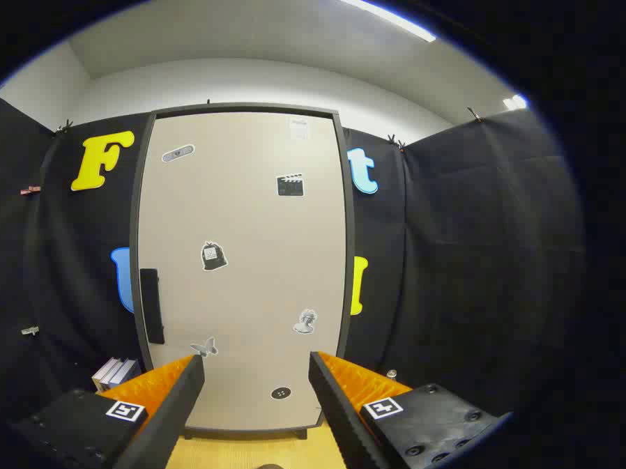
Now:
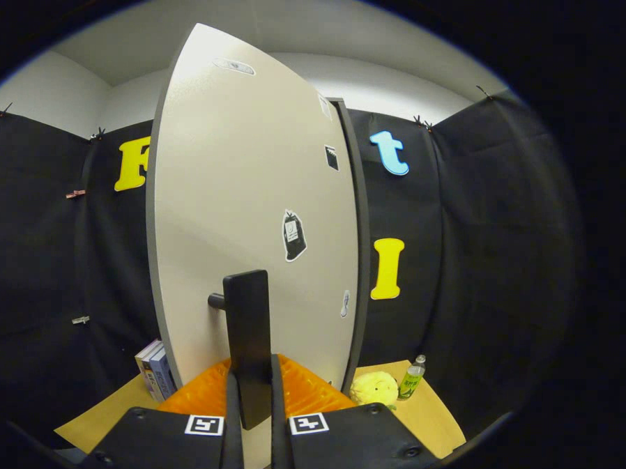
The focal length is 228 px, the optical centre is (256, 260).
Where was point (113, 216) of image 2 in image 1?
[67, 218]
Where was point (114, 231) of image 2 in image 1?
[66, 233]
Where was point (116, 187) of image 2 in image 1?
[73, 186]
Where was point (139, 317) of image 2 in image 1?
[91, 332]
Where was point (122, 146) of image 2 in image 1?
[86, 142]
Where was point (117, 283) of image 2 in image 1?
[66, 289]
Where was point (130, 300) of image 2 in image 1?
[79, 307]
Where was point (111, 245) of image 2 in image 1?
[62, 248]
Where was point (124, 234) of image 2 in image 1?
[75, 237]
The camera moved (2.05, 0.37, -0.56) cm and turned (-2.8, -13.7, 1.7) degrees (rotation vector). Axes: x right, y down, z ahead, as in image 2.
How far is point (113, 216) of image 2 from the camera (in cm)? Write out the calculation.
Match in image 1: (67, 218)
Lens distortion: too large to triangulate
Depth by eye ≈ 88.1 cm
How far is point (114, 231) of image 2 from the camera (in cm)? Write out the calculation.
Match in image 1: (66, 233)
Lens distortion: too large to triangulate
Depth by eye ≈ 87.8 cm
